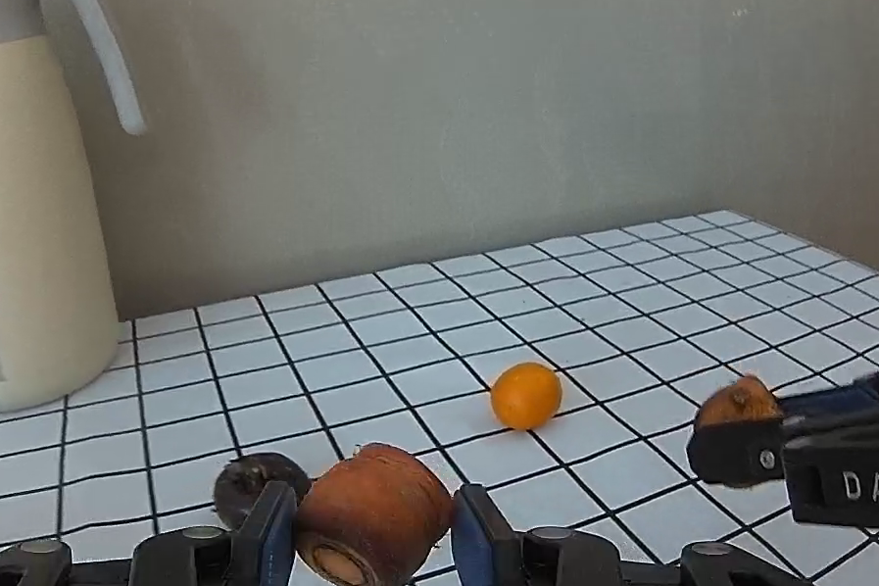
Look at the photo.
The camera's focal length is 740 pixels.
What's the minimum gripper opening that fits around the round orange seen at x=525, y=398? 1.4 inches
